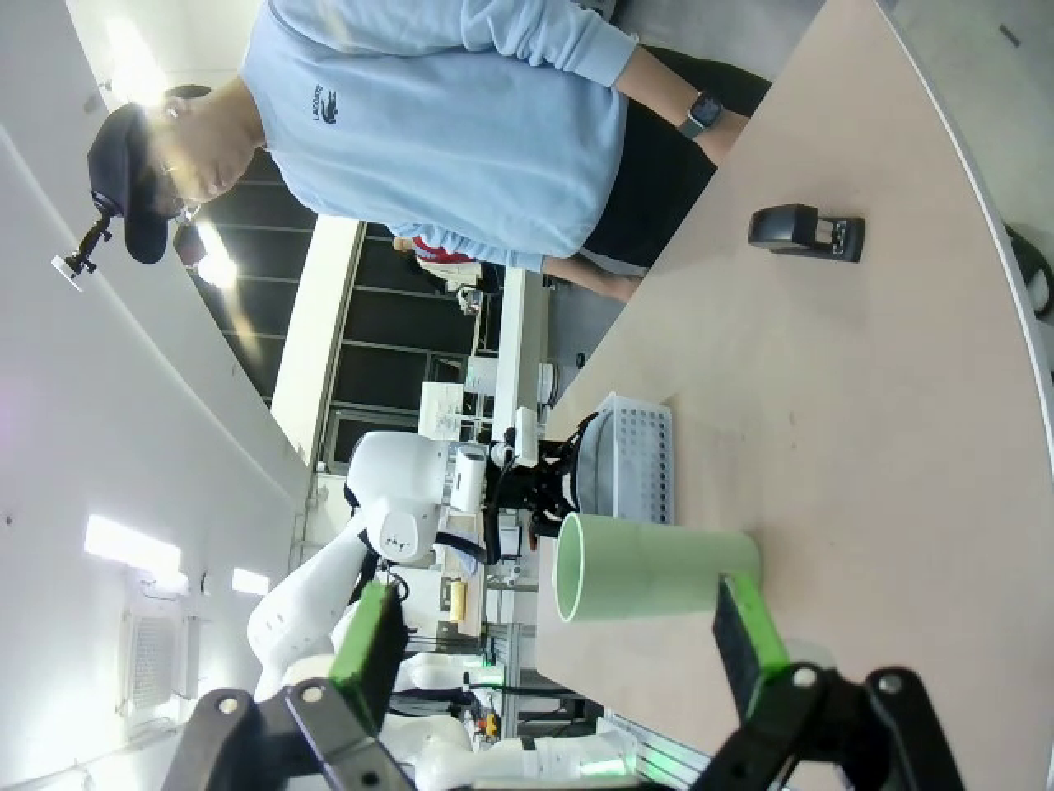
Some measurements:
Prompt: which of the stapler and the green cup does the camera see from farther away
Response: the green cup

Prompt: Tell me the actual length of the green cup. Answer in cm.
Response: 17.6 centimetres

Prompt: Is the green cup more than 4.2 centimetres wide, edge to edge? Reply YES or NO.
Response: YES

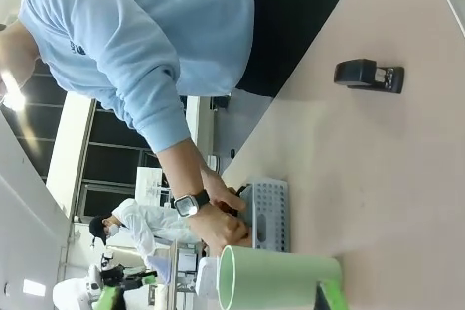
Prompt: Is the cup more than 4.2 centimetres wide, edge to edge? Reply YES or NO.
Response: YES

